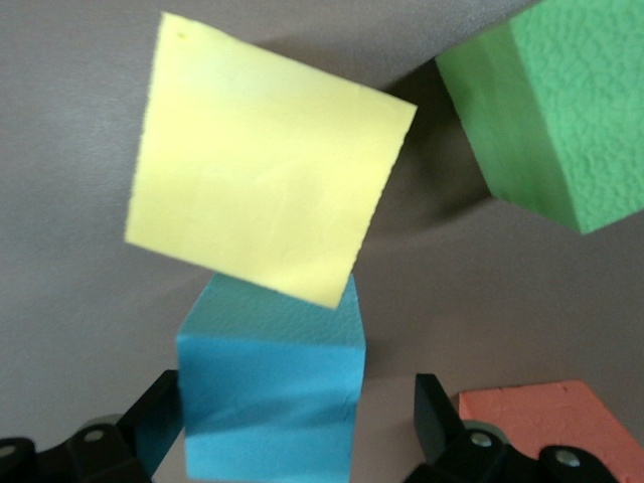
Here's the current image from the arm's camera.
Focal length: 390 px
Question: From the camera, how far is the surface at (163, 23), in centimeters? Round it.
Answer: About 9 cm.

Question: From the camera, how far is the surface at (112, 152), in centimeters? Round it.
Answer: About 16 cm.

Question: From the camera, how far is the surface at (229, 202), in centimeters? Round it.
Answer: About 10 cm.

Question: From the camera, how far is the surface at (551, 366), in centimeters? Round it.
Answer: About 19 cm.

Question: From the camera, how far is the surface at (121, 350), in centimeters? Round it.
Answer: About 19 cm.

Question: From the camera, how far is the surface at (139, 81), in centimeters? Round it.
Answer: About 15 cm.

